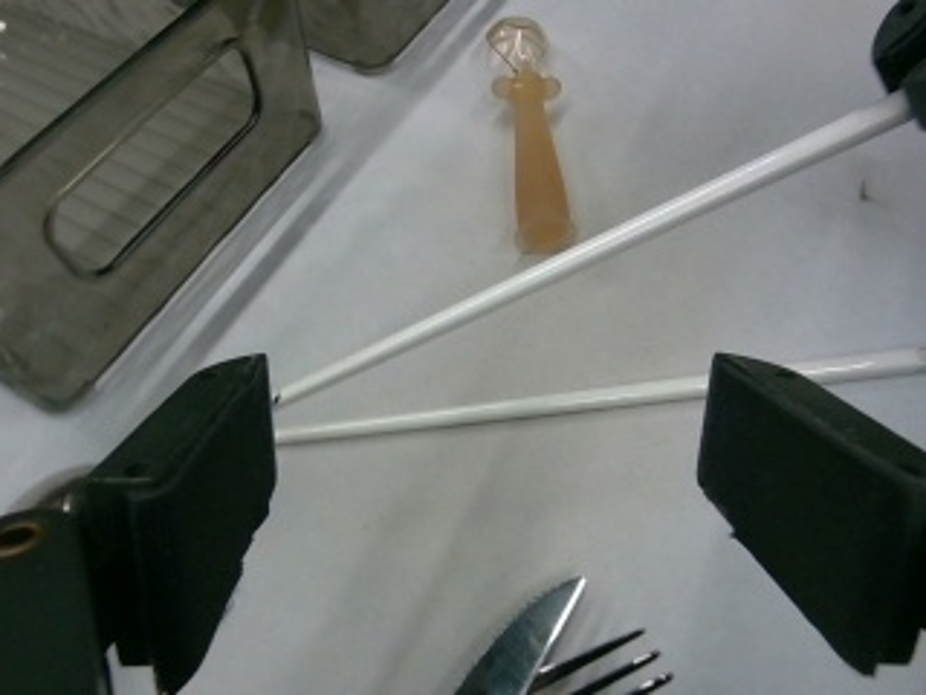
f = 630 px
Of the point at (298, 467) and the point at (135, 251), the point at (135, 251) is higher.
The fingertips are 7.6 centimeters off the table.
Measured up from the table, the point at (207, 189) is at 2.6 centimeters.
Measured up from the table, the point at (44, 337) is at 3.1 centimeters.
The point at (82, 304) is 3.0 centimeters above the table.
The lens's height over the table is 17.8 centimeters.
